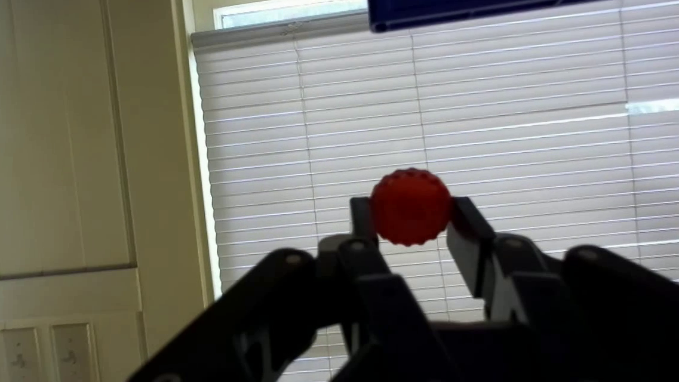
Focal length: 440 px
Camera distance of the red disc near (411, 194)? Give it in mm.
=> 158 millimetres
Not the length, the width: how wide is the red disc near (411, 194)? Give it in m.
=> 0.03 metres
